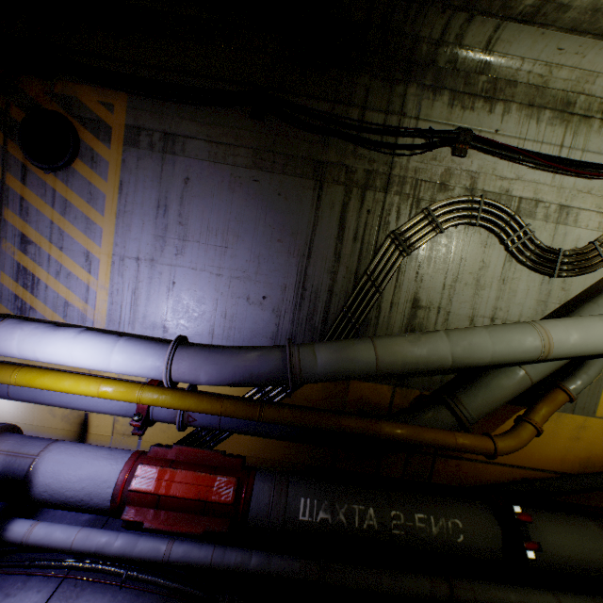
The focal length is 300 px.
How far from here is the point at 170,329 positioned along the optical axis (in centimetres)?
470

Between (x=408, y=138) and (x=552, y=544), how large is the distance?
580 cm

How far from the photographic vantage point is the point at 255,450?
4.95m

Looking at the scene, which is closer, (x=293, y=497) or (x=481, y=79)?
(x=293, y=497)

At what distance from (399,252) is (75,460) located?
203 inches

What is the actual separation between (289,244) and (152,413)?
3051 millimetres

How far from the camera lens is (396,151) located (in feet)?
14.6

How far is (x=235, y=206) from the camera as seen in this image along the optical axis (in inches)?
177

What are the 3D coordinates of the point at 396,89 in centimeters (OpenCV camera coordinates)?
(137, -306, 436)

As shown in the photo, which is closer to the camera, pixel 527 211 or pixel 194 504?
pixel 194 504

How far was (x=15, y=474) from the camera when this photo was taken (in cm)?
362

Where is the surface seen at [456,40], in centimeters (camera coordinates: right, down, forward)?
(215, -362, 419)

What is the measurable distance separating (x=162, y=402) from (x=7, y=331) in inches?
75.7

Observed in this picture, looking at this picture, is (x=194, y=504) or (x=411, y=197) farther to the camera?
(x=411, y=197)

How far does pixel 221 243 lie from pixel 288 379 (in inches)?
90.9

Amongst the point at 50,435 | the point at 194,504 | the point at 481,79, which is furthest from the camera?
the point at 50,435

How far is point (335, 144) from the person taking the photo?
4434mm

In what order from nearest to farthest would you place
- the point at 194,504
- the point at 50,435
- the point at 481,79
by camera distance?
the point at 194,504
the point at 481,79
the point at 50,435

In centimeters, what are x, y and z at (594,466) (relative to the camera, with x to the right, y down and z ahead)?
(496, 279, 509)

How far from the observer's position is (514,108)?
4422 mm

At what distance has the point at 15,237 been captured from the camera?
4.50 meters

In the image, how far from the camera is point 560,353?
3.62m

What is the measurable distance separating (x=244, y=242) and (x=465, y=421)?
4.02 metres
